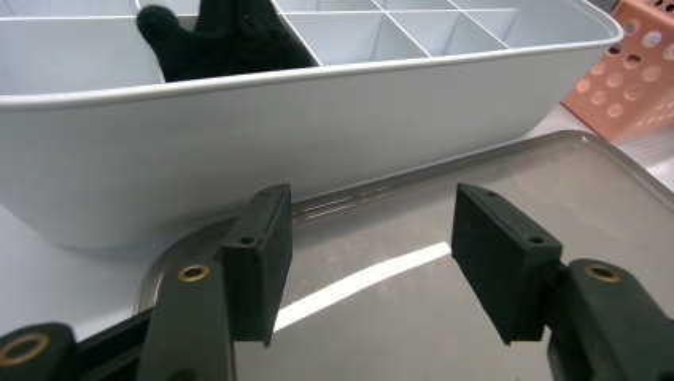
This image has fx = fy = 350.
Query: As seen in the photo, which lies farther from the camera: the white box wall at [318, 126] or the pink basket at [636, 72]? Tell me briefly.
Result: It would be the pink basket.
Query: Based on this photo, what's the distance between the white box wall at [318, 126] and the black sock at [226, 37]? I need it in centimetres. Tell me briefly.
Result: Somewhere around 4.3 centimetres.
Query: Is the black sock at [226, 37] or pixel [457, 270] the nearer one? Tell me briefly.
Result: The black sock at [226, 37], it seems.
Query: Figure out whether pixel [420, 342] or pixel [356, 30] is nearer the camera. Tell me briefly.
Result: I'd say pixel [420, 342].
